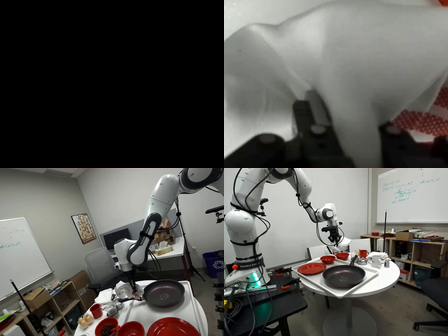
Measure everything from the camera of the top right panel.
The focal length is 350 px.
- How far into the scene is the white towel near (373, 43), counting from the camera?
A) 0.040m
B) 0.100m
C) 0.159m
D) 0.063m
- C
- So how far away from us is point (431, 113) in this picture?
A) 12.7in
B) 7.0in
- B
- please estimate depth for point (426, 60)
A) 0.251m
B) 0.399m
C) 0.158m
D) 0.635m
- C
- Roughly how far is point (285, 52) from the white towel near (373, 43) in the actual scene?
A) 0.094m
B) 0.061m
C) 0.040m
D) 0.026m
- C
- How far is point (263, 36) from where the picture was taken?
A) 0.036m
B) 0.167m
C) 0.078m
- B
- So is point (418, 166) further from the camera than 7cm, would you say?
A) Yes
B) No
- A
